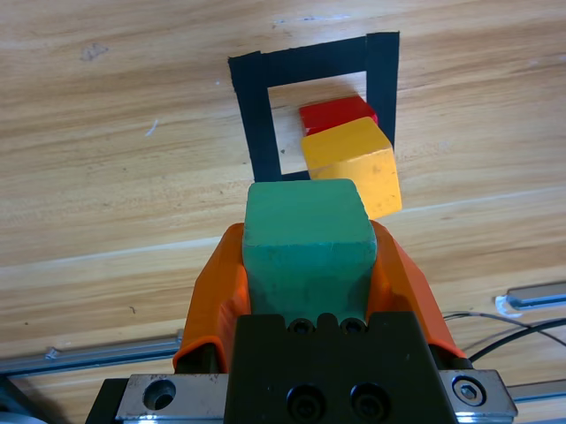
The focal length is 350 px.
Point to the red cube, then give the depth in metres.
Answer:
(337, 114), 0.204 metres

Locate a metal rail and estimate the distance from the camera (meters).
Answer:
(98, 352), 0.345 meters

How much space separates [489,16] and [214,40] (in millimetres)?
161

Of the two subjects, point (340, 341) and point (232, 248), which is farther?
point (232, 248)

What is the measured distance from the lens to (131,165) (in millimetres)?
242

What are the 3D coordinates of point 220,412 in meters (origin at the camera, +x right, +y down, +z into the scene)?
(-0.013, 0.041, 0.071)

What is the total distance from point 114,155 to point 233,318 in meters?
0.19

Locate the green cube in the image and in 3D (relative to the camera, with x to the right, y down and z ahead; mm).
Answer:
[306, 247], at (7, 10, 107)

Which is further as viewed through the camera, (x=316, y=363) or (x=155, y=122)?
(x=155, y=122)

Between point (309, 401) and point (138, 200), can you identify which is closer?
point (309, 401)

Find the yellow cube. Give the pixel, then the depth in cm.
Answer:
(351, 166), 16.3 cm

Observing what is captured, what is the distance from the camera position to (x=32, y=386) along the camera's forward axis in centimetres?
38.3

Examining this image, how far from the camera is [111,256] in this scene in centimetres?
28.7

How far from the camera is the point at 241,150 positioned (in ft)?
0.79

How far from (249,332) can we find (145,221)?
218 millimetres

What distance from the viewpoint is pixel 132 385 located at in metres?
0.08

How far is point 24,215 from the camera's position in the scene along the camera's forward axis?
0.855 ft

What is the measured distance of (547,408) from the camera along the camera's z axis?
1.570 ft

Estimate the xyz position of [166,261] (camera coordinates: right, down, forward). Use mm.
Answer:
(-97, 40, 294)

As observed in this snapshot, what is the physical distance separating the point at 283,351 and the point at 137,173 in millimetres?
210

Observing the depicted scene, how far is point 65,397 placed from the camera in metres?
0.40
